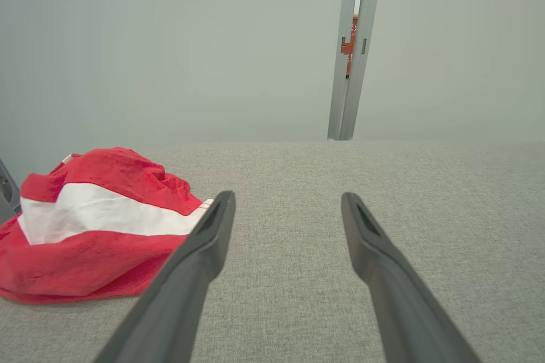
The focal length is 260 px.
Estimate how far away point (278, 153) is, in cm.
39.5
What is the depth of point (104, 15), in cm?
56.4
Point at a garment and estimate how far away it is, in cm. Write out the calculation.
Location: (112, 211)
Edge pixels: (36, 303), (143, 157)
Size in the image = √((143 - 36)² + (303 - 157)²) = 181 px
True size ≈ 14.6 cm
Distance from the camera = focal length × true size / size in the image = 260 × 14.6 / 181 = 21.0 cm
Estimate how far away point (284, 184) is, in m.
0.320
